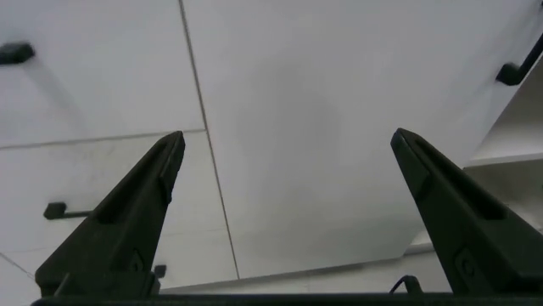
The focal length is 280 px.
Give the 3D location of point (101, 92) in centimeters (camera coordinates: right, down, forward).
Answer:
(-17.7, -6.6, 28.7)

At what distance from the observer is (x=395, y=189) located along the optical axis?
46.8 centimetres

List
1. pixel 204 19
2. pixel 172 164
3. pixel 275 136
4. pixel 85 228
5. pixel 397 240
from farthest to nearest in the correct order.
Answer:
pixel 397 240
pixel 275 136
pixel 204 19
pixel 172 164
pixel 85 228

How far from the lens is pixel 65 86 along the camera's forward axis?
0.916ft

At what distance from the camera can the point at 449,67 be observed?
31.6 cm

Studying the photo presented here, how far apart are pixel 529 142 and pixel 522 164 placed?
0.29m

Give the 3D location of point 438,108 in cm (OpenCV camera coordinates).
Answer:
(21.6, -6.2, 35.7)

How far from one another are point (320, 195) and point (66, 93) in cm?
36.2

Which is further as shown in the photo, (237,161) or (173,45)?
(237,161)

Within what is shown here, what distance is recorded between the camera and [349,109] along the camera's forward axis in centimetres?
34.0

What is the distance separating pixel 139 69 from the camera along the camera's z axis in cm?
27.4

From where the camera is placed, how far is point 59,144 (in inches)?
12.78

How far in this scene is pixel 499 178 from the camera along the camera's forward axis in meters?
0.77

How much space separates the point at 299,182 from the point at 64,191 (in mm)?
332

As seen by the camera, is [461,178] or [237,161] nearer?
[461,178]

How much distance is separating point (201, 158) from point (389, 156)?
0.888 feet

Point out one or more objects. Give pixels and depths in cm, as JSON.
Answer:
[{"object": "shut white cabinet door", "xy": [322, 136], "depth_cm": 36.4}]

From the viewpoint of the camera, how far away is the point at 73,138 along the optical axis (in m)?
0.32
